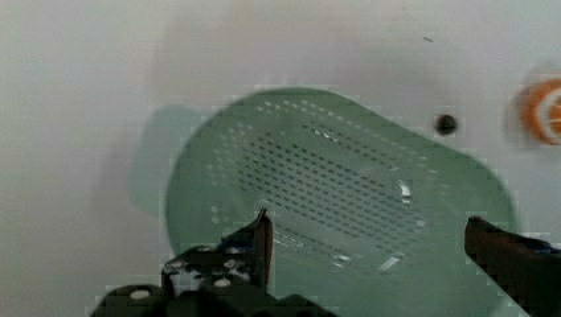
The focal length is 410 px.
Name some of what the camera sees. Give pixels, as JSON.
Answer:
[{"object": "strainer", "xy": [344, 178]}]

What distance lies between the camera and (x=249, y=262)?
11.6 centimetres

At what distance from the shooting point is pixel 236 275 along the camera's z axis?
0.349 ft

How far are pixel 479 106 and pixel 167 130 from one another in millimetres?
253

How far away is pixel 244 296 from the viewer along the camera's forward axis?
0.096 meters

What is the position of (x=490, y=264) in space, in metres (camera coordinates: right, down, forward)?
(0.076, 0.041, 0.152)

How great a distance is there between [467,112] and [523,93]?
0.152ft

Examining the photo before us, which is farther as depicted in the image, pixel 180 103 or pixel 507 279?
pixel 180 103

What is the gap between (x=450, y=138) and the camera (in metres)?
0.328

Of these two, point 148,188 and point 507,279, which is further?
point 148,188

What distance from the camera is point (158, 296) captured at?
0.095m

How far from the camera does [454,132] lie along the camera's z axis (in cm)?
32.8

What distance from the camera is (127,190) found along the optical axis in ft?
1.092

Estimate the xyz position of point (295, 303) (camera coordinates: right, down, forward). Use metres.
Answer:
(0.002, 0.031, 0.086)

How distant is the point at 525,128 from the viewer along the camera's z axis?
324mm

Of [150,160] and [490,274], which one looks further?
[150,160]

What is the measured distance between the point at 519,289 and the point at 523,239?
1.6 cm
